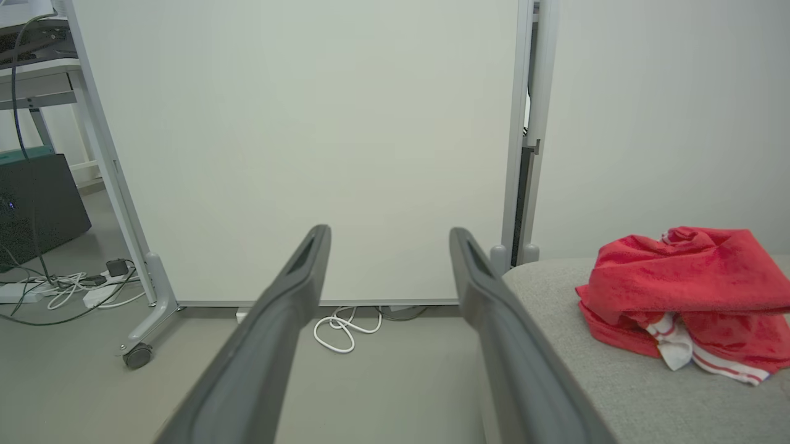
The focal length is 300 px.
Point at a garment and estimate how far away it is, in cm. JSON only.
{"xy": [684, 295], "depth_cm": 24.1}
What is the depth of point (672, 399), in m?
0.236
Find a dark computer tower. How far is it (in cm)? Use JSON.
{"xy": [58, 210], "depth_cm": 157.0}
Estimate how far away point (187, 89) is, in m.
0.668
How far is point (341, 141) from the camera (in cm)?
69.3
